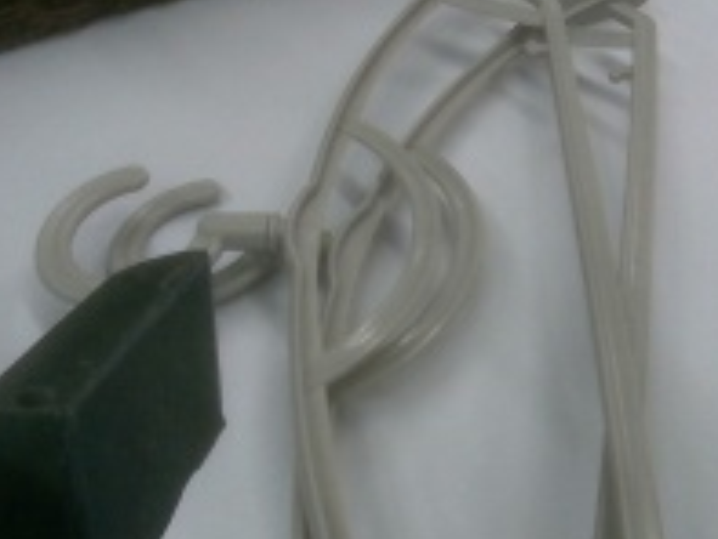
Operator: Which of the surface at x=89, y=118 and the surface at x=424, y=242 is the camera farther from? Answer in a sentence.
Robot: As for the surface at x=89, y=118 and the surface at x=424, y=242, the farther away is the surface at x=89, y=118.
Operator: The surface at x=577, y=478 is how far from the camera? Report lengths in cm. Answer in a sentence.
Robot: The z-distance from the camera to the surface at x=577, y=478 is 23.0cm.
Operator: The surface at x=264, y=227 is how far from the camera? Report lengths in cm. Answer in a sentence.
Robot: The range from the camera to the surface at x=264, y=227 is 26.3cm.
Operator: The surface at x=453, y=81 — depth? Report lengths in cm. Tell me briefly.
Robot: The surface at x=453, y=81 sits 33.5cm from the camera.
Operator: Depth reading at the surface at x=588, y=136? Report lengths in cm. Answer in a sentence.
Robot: Relative to the camera, the surface at x=588, y=136 sits at a depth of 32.0cm.
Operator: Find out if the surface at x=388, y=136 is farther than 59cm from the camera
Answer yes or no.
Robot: no
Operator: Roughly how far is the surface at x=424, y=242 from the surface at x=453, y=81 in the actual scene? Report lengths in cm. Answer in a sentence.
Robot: The Euclidean distance from the surface at x=424, y=242 to the surface at x=453, y=81 measures 10.0cm.
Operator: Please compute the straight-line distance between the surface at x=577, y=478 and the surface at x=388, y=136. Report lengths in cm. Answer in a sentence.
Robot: As the crow flies, the surface at x=577, y=478 to the surface at x=388, y=136 is 14.7cm.
